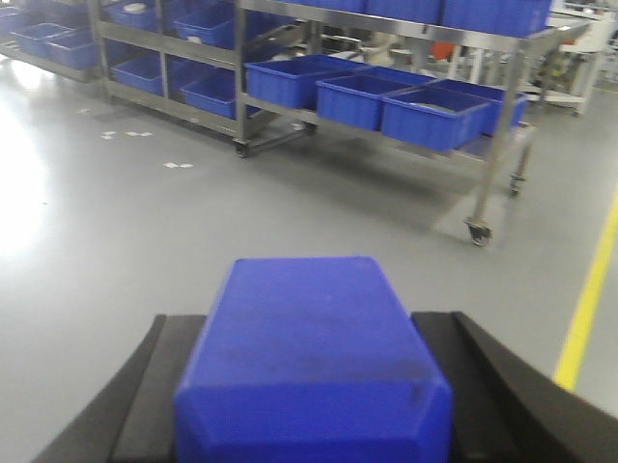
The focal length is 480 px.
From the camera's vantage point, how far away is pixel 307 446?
69 millimetres

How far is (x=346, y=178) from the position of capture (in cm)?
261.2

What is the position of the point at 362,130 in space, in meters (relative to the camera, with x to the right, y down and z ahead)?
(0.238, -0.396, 2.233)

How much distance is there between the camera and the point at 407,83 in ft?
8.411

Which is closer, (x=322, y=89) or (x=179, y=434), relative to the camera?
(x=179, y=434)

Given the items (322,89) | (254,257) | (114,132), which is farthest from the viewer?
(114,132)

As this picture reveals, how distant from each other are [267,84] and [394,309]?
2517 millimetres

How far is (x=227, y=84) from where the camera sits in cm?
307.8

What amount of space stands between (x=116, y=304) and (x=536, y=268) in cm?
158.1

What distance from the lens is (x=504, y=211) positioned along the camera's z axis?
7.664ft

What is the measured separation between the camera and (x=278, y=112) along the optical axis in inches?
99.01

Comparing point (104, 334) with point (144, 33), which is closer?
point (104, 334)

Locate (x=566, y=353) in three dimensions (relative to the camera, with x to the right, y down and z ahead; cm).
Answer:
(78.6, 43.0, 148.9)

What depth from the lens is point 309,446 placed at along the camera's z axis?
0.069 meters

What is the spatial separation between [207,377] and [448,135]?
6.656 ft

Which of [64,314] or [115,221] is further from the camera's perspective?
[115,221]

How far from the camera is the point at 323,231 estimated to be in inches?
82.36

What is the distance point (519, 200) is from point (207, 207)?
62.09 inches

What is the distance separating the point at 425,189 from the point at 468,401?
99.40 inches

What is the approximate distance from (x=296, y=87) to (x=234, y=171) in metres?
0.578

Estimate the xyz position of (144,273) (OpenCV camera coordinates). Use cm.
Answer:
(-61.9, 21.7, 176.3)

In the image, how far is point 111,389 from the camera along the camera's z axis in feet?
0.274

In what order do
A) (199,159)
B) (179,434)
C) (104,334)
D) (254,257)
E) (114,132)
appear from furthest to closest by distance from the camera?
(114,132)
(199,159)
(254,257)
(104,334)
(179,434)
